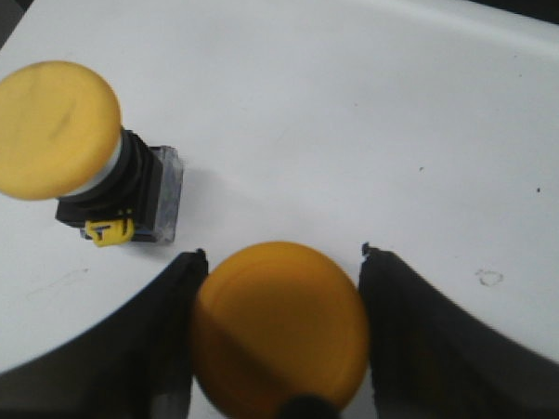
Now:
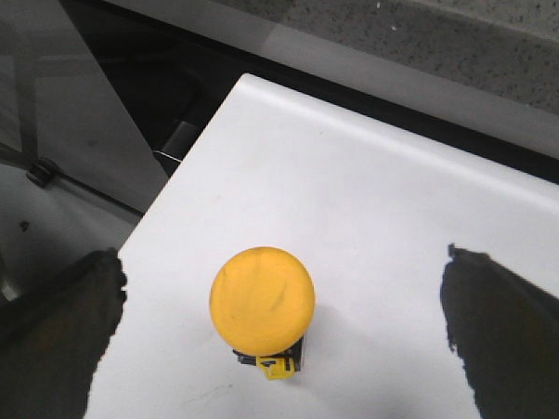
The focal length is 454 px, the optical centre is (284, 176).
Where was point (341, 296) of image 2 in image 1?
[222, 157]
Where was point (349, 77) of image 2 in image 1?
out of view
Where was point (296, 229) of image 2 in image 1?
[168, 85]
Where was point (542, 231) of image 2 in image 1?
[467, 59]
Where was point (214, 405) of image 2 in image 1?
[64, 293]
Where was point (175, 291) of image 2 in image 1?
hidden
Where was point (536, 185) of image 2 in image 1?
[461, 7]
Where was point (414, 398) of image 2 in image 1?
hidden
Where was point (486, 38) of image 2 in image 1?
out of view
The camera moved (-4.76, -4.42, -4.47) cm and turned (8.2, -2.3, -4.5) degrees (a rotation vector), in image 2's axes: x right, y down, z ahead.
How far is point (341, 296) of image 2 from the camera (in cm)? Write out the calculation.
Same point in image 1: (222, 157)
Lens distortion: small
Without the rotation = (222, 157) rotated by (-8.2, 2.3, 4.5) degrees = (239, 218)
Parallax in x = 239 - 341 = -102 px
Pixels from centre = 239 - 284 = -45 px
Depth = (focal length * move right - pixels from centre * move ahead) / parallax = (454 * (-4.76) - (-45) * (-4.47)) / (-102) = (-2161.04 - 201.15) / (-102) = -2362.19 / (-102) = 23.2 cm
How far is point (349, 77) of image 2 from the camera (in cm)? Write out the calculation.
Same point in image 1: out of view, so can't triangulate
Depth by eye: about 27.6 cm
